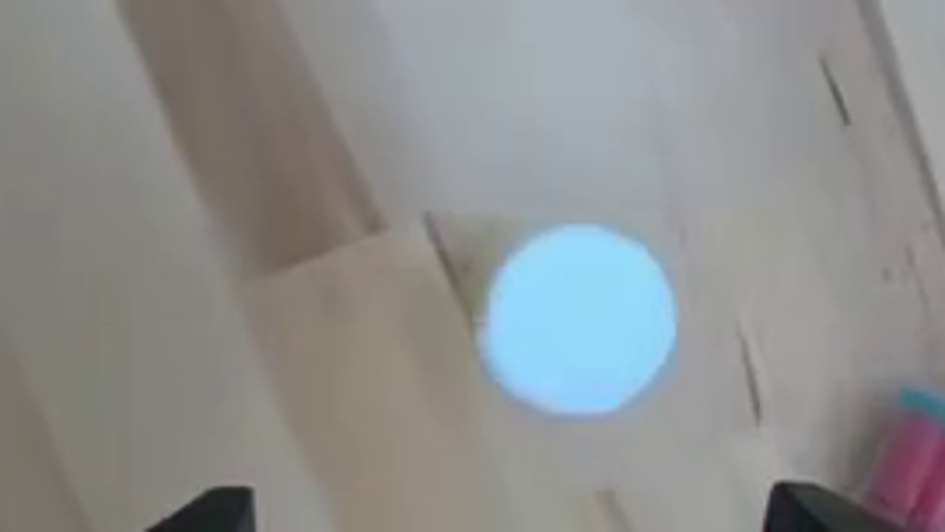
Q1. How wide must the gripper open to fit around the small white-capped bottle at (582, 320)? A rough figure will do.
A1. About 3 cm across.

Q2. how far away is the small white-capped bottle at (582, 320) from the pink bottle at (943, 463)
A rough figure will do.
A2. 10 cm

